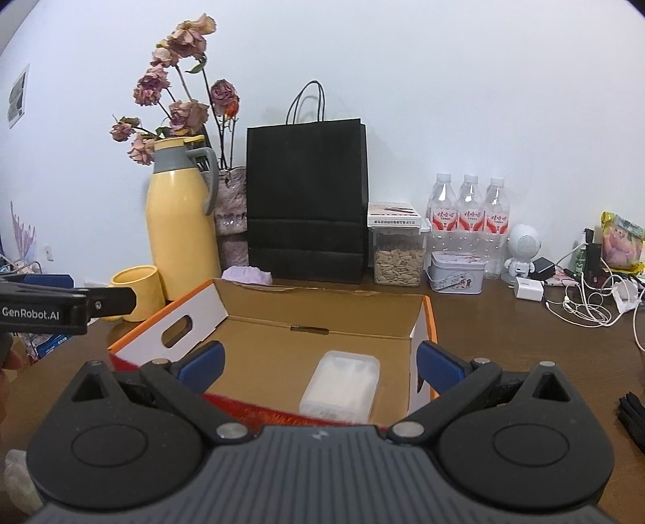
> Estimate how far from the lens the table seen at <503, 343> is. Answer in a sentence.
The table seen at <503, 343> appears at a camera distance of 37.8 centimeters.
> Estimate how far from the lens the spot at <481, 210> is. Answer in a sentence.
The spot at <481, 210> appears at a camera distance of 56.8 centimeters.
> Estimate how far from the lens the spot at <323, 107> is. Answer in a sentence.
The spot at <323, 107> appears at a camera distance of 61.3 centimeters.
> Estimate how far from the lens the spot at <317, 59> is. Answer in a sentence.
The spot at <317, 59> appears at a camera distance of 57.6 centimeters.
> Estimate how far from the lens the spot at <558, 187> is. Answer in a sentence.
The spot at <558, 187> appears at a camera distance of 52.6 centimeters.
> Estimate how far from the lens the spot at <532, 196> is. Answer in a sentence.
The spot at <532, 196> appears at a camera distance of 55.5 centimeters.
